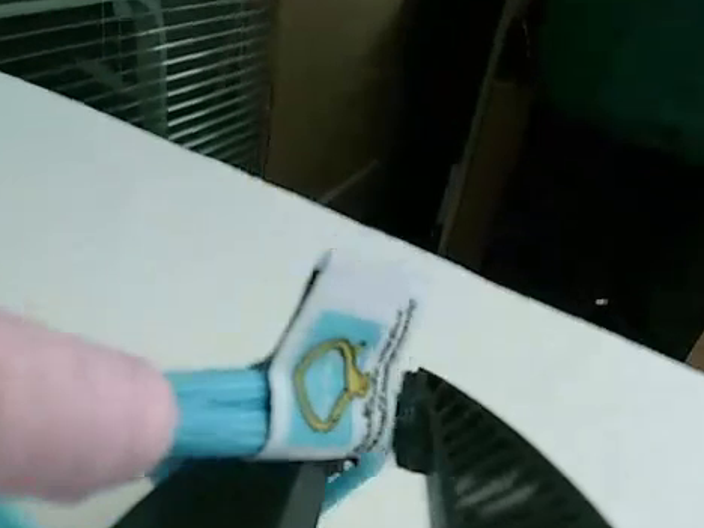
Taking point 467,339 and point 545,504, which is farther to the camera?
point 467,339

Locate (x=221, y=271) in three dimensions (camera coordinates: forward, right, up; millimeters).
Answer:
(337, -63, -4)

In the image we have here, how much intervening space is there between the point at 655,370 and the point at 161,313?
0.787 ft

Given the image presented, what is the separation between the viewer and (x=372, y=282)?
12.6 cm

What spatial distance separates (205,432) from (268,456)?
0.036ft

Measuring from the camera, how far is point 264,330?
30.8 cm

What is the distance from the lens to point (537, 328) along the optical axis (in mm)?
343

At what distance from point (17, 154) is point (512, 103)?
82.7 centimetres

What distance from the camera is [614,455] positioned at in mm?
282

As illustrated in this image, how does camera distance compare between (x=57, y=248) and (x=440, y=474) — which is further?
(x=57, y=248)

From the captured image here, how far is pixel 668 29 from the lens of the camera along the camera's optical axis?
0.751 m

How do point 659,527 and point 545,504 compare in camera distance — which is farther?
point 659,527

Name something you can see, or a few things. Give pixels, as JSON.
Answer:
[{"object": "blue cord", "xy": [220, 412]}]

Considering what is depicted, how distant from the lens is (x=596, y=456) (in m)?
0.280

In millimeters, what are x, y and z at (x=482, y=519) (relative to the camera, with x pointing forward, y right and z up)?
(86, 17, -33)

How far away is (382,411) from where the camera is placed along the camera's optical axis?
0.124 metres

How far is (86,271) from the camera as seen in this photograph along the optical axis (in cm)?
32.0

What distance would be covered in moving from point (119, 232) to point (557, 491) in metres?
0.298
